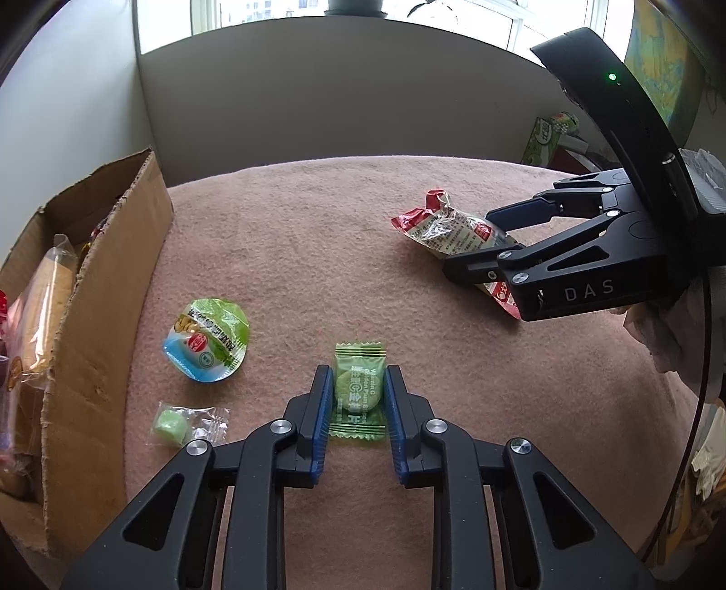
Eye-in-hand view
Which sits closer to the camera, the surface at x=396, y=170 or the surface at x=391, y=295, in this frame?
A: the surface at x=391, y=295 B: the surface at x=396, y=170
A: the surface at x=391, y=295
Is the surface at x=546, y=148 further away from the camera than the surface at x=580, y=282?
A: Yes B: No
A: Yes
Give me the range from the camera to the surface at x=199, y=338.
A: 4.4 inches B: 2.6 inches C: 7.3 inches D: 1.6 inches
A: 4.4 inches
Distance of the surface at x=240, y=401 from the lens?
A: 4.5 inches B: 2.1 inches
A: 4.5 inches
